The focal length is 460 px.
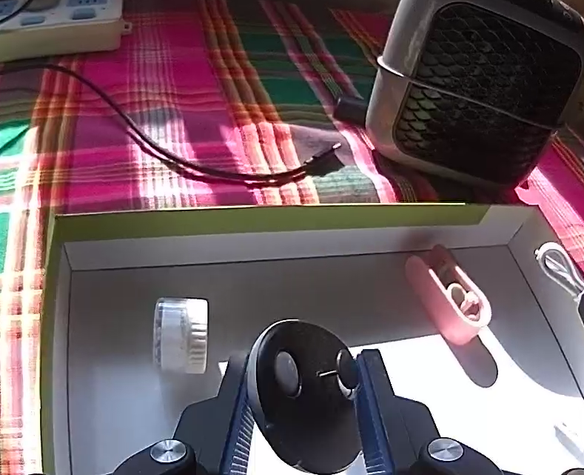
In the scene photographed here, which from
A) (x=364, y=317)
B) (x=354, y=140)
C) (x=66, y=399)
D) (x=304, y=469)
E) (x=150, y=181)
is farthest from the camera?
(x=354, y=140)

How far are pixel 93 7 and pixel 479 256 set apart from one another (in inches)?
13.00

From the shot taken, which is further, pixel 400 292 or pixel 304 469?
pixel 400 292

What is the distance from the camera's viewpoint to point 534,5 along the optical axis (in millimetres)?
193

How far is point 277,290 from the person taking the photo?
0.20 metres

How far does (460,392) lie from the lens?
7.27 inches

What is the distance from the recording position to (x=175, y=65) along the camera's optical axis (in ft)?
1.02

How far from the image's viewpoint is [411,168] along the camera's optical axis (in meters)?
0.28

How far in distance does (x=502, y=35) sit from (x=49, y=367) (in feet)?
0.83

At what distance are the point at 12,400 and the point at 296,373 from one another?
0.12 metres

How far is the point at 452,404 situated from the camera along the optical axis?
0.18 m

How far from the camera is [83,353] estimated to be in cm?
16.1

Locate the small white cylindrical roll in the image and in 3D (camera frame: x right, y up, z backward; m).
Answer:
[180, 335], at (-0.038, -0.033, -0.149)

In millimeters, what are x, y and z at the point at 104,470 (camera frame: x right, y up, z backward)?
(-66, -80, -134)

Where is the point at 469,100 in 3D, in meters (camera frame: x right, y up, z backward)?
(0.097, 0.075, -0.228)

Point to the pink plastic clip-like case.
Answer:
(451, 302)

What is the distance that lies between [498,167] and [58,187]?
0.25m

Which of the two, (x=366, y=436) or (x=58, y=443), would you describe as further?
(x=58, y=443)

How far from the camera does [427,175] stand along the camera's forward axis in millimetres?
277
